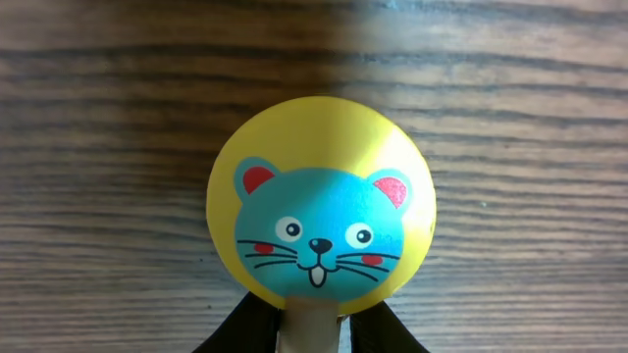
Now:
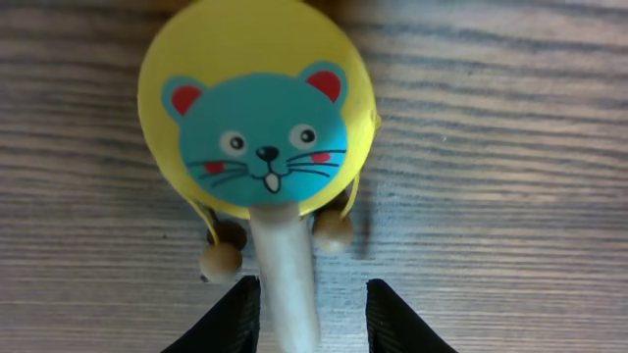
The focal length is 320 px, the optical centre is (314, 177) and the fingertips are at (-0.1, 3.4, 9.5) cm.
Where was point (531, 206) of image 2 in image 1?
[567, 262]
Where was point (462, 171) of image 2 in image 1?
[501, 232]
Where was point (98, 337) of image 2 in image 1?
out of view
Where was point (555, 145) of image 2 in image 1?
[587, 206]
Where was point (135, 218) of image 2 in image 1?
[182, 289]
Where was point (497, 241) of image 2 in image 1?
[536, 297]
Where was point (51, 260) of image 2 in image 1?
[89, 335]
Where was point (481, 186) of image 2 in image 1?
[519, 246]
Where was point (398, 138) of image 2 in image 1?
[441, 206]
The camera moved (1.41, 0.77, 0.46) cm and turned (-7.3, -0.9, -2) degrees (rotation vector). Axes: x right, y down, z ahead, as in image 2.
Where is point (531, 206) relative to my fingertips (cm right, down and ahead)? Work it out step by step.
Match in image 1: (567, 262)
Lens distortion: small
Without the rotation = (567, 262) rotated by (7.3, 0.9, 2) degrees = (566, 229)
Parallax in x = 566 - 531 = 35 px
Pixels from centre = 566 - 314 = 252 px
Depth = (focal length · move right - pixels from centre · move ahead) / parallax = (320 · 1.41 - 252 · 0.46) / 35 = (451.2 - 115.92) / 35 = 335.28 / 35 = 9.6 cm
Right of the camera = (x - centre x) · depth / focal length = (531 - 314) · 9.6 / 320 = 6.5 cm
Down from the camera = (y - centre y) · depth / focal length = (206 - 177) · 9.6 / 320 = 0.9 cm
From the fingertips = (right, down, depth) - fingertips = (6.5, 0.9, 9.6) - (-0.1, 3.4, 9.5) = (6.6, -2.5, 0.1) cm
Between the fingers? no
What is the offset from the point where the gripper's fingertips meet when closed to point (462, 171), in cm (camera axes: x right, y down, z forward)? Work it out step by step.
Match in image 1: (501, 232)
Lens distortion: small
Without the rotation = (501, 232) rotated by (7.3, 0.9, 2) degrees = (504, 198)
Parallax in x = 504 - 462 = 42 px
Pixels from centre = 504 - 314 = 190 px
Depth = (focal length · move right - pixels from centre · move ahead) / parallax = (320 · 1.41 - 190 · 0.46) / 42 = (451.2 - 87.4) / 42 = 363.8 / 42 = 8.7 cm
Right of the camera = (x - centre x) · depth / focal length = (462 - 314) · 8.7 / 320 = 4.0 cm
Down from the camera = (y - centre y) · depth / focal length = (171 - 177) · 8.7 / 320 = -0.2 cm
From the fingertips = (right, down, depth) - fingertips = (4.0, -0.2, 8.7) - (-0.1, 3.4, 9.5) = (4.1, -3.6, -0.8) cm
Between the fingers? no
